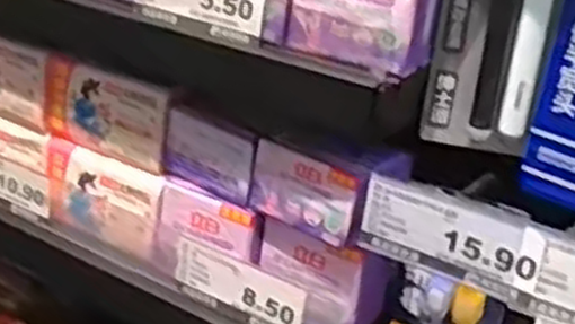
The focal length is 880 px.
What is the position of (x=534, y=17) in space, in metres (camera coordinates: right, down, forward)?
(0.127, -0.076, 0.473)

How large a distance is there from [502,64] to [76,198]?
296 millimetres

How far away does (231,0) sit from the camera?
49.4 cm

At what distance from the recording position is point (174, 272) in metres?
0.575

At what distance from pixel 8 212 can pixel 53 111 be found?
0.088 m

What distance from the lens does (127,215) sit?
58.9cm

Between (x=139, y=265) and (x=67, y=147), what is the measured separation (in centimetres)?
9.9

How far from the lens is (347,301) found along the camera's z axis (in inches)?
20.98

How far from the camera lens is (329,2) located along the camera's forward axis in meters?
0.472

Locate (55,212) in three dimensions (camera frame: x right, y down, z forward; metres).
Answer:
(-0.163, 0.036, 0.614)

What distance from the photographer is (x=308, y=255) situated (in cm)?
54.2

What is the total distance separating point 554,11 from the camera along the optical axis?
46.9 cm

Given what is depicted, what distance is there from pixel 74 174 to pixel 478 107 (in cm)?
27.5

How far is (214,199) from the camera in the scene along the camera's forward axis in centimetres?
55.2

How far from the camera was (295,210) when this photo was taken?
521 millimetres

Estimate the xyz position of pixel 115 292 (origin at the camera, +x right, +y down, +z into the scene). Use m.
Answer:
(-0.169, 0.128, 0.867)
